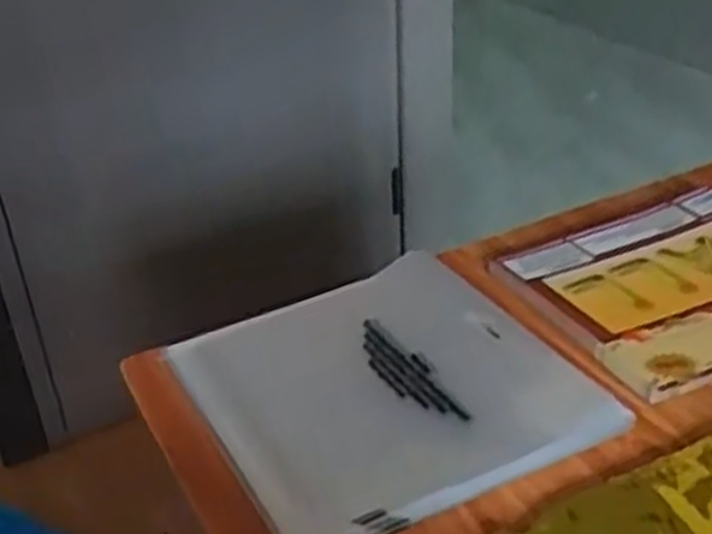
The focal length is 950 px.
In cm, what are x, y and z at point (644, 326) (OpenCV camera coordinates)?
(17.4, 3.7, 59.7)

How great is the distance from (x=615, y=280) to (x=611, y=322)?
0.050 meters

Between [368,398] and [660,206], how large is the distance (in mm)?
300

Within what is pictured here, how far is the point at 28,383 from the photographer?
1648 millimetres

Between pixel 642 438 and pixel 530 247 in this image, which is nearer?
pixel 642 438

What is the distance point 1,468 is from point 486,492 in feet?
4.409

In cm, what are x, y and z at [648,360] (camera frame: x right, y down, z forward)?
(16.9, 5.5, 56.8)

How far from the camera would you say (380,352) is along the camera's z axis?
0.586 metres

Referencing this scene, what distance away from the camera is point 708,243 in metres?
0.673

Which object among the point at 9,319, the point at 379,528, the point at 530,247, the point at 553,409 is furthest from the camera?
the point at 9,319

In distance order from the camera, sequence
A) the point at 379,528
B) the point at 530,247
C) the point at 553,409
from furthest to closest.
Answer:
the point at 530,247 → the point at 553,409 → the point at 379,528

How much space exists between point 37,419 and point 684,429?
137.2cm

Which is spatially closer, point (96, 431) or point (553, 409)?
point (553, 409)

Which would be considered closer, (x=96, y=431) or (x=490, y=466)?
(x=490, y=466)

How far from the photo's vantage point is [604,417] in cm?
52.0

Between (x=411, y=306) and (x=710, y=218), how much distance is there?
0.232 metres

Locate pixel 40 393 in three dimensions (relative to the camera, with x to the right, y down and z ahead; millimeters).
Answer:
(-566, 228, 1653)

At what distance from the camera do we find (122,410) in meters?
1.668

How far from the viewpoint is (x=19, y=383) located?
165.8 centimetres

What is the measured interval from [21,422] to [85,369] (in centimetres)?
17.5

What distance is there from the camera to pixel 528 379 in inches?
21.97

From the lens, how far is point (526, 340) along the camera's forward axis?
1.932 ft

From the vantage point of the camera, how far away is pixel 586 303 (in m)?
0.616
